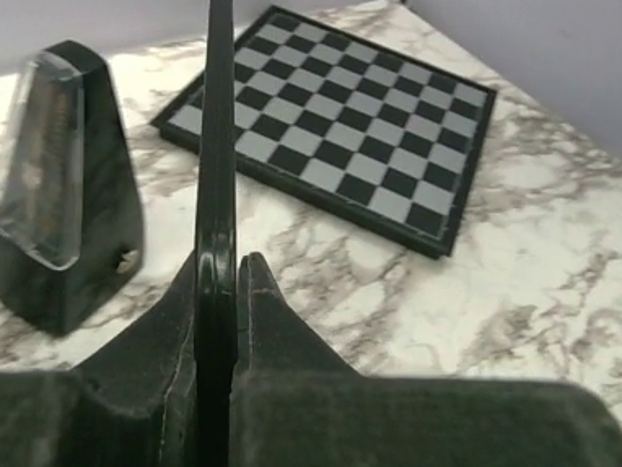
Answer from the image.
**Is pixel column 140, row 21 more than 400 millimeters from where the picture was taken? (yes/no)**
Yes

**Depth-wise, pixel column 464, row 90 or pixel column 564, row 453: which comes first?**
Pixel column 564, row 453

**Can you tell how far pixel column 326, row 295 is from the camera? Use mm.**
555 millimeters

**How far off is pixel column 565, row 183 from whoever took this picture? Use mm.**
750 millimeters

**From this vantage point, how far off is pixel column 570, row 345? Use mm.**
584 millimeters

